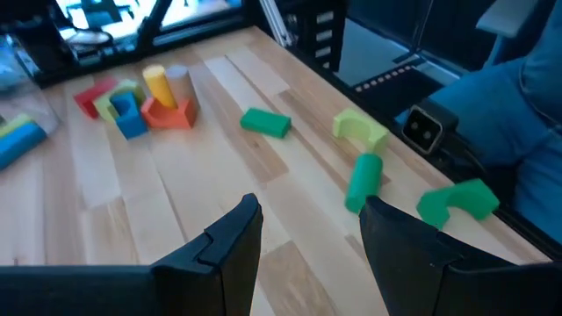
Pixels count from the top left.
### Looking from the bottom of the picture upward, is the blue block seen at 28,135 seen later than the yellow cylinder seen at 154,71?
no

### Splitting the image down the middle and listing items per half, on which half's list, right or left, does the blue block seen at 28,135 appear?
left

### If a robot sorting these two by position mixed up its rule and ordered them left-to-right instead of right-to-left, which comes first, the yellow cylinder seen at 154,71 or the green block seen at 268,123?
the yellow cylinder

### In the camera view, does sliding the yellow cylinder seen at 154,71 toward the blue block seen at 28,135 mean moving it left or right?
left

